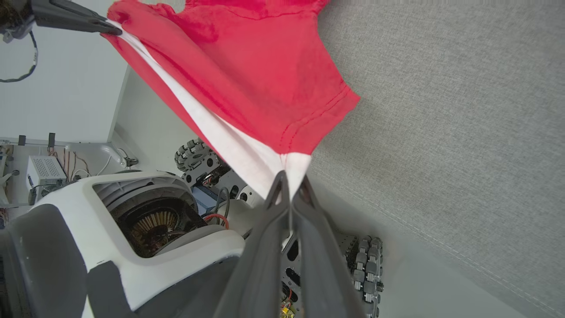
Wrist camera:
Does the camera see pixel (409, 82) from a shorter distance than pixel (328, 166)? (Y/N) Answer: Y.
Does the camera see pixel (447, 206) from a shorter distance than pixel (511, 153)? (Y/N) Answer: N.
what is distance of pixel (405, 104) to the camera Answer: 205 millimetres.
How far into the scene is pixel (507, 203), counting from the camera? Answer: 177 millimetres.
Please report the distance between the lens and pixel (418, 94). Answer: 199 millimetres.
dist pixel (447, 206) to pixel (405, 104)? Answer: 103 millimetres.
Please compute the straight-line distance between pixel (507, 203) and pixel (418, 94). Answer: 119 millimetres.
